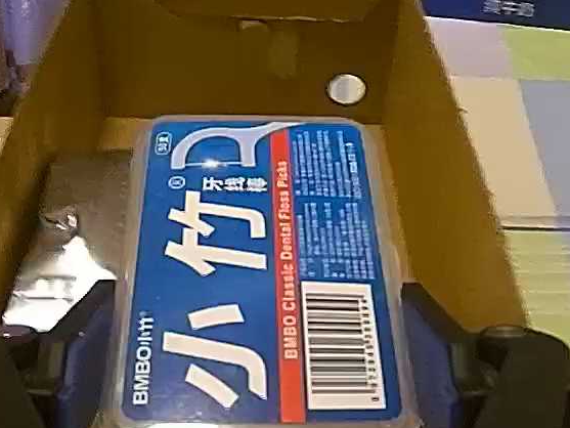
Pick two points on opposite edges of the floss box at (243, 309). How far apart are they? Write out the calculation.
True span ≈ 5.1 cm
Edge pixels: (116, 308), (404, 312)
Span in pixels = √((404 − 116)² + (312 − 308)²) = 288 px
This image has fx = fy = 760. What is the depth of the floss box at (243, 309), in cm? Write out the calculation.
Depth = focal length × true span ÷ span in pixels = 760 × 5.1 ÷ 288 = 13.5 cm
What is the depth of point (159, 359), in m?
0.123
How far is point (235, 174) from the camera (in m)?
0.156
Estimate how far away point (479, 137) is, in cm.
56.5
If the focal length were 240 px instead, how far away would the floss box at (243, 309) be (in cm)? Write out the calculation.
Depth = focal length × true span ÷ span in pixels = 240 × 5.1 ÷ 288 = 4.2 cm
